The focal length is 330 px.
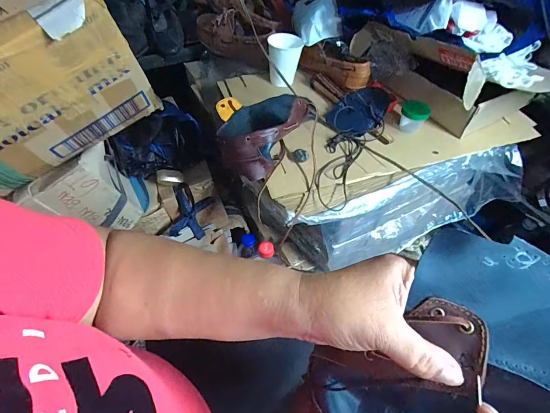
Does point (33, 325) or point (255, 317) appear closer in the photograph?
point (33, 325)

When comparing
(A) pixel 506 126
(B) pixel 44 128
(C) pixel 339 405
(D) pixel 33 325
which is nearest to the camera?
(D) pixel 33 325

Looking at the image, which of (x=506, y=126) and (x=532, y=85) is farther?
(x=506, y=126)

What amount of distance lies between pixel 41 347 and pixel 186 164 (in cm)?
55.0

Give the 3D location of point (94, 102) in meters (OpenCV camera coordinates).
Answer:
(-0.258, -0.149, 0.470)

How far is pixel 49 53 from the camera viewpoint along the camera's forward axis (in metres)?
0.386

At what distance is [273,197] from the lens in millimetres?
530

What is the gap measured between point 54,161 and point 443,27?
26.62 inches

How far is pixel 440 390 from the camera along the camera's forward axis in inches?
8.80

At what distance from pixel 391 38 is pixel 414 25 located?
2.12 inches

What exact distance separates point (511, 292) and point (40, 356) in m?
0.292

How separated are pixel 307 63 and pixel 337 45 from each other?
2.90 inches

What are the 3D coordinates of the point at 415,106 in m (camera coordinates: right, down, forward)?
(0.261, -0.186, 0.612)

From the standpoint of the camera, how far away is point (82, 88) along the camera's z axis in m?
0.443

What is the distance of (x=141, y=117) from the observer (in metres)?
0.553

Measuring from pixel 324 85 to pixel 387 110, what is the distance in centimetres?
14.7

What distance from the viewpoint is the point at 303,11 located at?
2.408ft

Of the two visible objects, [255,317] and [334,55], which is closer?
[255,317]

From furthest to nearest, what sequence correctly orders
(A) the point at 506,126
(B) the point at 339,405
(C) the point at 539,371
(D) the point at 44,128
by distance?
(A) the point at 506,126 > (D) the point at 44,128 > (B) the point at 339,405 > (C) the point at 539,371

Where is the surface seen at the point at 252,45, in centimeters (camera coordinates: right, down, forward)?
(-4.9, -35.0, 72.0)

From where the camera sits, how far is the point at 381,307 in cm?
21.9

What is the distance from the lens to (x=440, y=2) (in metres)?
0.556

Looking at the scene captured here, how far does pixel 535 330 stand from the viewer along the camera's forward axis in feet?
0.711
